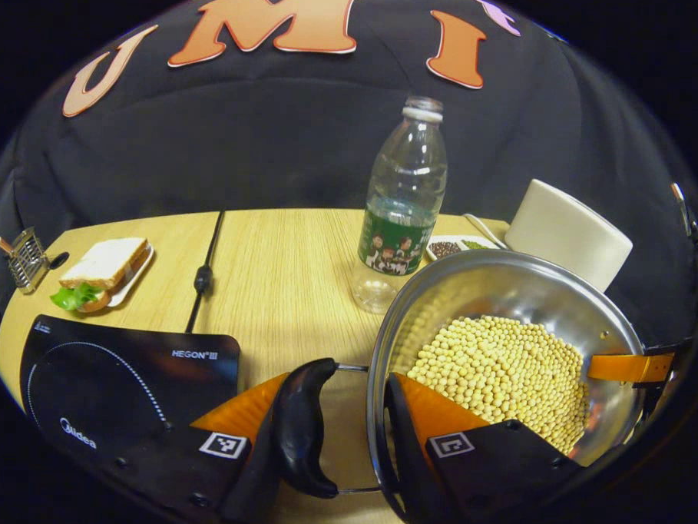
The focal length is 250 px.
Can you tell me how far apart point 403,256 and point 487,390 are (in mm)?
149

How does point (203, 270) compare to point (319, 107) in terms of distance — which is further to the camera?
point (319, 107)

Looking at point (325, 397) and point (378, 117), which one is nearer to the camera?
point (325, 397)

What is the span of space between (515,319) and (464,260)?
11.5cm

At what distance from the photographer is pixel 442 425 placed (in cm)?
7.6

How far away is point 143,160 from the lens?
31.9cm

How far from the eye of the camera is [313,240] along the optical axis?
0.35 meters

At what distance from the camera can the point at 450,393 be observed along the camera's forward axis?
153 millimetres

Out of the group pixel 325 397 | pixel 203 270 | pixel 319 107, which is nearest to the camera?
pixel 325 397

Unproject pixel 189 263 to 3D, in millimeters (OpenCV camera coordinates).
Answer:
(-210, 1, 275)

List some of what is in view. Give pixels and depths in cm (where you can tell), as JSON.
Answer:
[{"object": "black side handle", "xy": [301, 429], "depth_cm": 8.0}, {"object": "steel pot", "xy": [504, 275], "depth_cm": 20.3}, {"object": "plate", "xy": [125, 289], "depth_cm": 20.1}, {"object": "water bottle", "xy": [405, 198]}, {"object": "metal clip", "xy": [27, 256]}, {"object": "black induction cooktop", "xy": [113, 383]}]

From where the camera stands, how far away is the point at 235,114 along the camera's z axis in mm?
321

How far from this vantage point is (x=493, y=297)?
0.21 meters

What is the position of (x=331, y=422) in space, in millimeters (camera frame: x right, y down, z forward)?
(-12, 141, 151)

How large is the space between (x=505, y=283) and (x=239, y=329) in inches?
10.40

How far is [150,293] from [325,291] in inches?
8.47

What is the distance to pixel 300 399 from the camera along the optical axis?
3.96 inches

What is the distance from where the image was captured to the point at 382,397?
0.336ft
